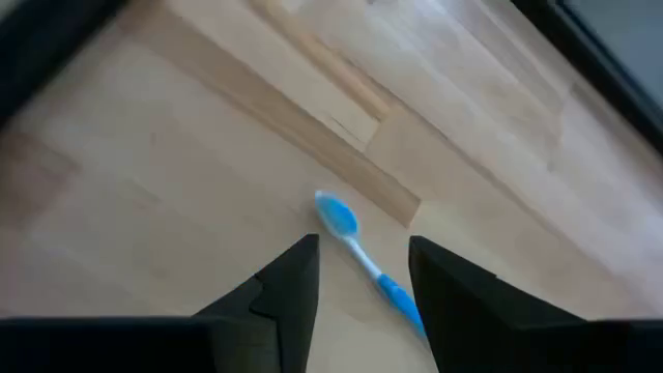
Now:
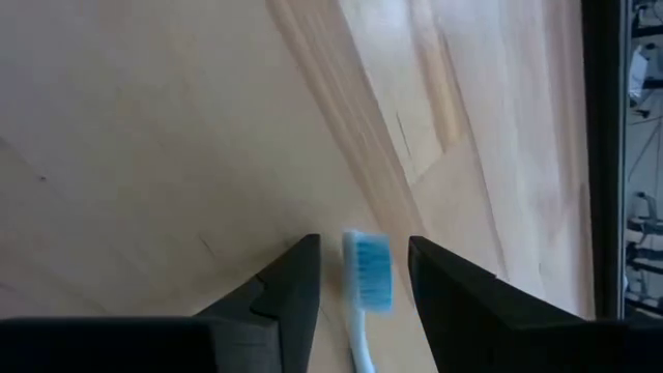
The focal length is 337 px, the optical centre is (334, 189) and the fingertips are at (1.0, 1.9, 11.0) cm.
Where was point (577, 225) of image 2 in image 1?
[588, 118]
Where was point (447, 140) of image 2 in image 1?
[379, 113]
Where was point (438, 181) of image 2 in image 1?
[386, 140]
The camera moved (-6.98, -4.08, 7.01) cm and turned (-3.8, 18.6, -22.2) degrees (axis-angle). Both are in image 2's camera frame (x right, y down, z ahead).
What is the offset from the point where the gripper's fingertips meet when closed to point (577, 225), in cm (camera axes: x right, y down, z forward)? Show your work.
Match in image 1: (588, 118)
Lens distortion: small
Corrected for the turn = (588, 118) rotated by (3.8, -18.6, 22.2) degrees = (459, 175)
Parallax in x = 459 - 577 = -118 px
Pixels from centre = 459 - 334 = 125 px
Depth = (focal length · move right - pixels from centre · move ahead) / parallax = (337 · (-6.98) - 125 · 7.01) / (-118) = (-2352.26 - 876.25) / (-118) = -3228.51 / (-118) = 27.4 cm
Right of the camera ≈ 20.0 cm
Down from the camera ≈ 3.0 cm
From the fingertips = (right, down, depth) - fingertips = (20.0, 3.0, 27.4) - (1.0, 1.9, 11.0) = (19.0, 1.1, 16.4) cm
Is that point where the fingertips would close? no
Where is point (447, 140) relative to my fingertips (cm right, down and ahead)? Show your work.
Match in image 1: (379, 113)
Lens distortion: small
Corrected for the turn = (379, 113) rotated by (3.8, -18.6, 22.2) degrees = (302, 92)
Parallax in x = 302 - 447 = -145 px
Pixels from centre = 302 - 334 = -32 px
Depth = (focal length · move right - pixels from centre · move ahead) / parallax = (337 · (-6.98) - (-32) · 7.01) / (-145) = (-2352.26 - (-224.32)) / (-145) = -2127.94 / (-145) = 14.7 cm
Right of the camera = (x - centre x) · depth / focal length = (447 - 334) · 14.7 / 337 = 4.9 cm
Down from the camera = (y - centre y) · depth / focal length = (140 - 189) · 14.7 / 337 = -2.1 cm
From the fingertips = (right, down, depth) - fingertips = (4.9, -2.1, 14.7) - (1.0, 1.9, 11.0) = (3.9, -4.0, 3.7) cm
Is that point where the fingertips would close? no
